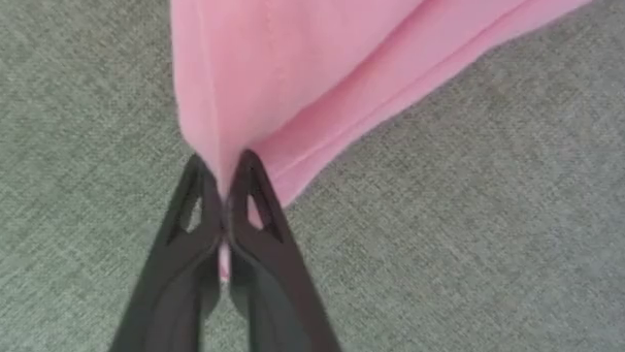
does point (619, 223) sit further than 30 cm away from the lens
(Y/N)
N.

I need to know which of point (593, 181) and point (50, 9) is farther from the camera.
point (593, 181)

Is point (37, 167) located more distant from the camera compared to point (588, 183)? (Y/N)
N.

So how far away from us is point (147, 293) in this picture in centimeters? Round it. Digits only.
7

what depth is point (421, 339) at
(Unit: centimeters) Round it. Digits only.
16

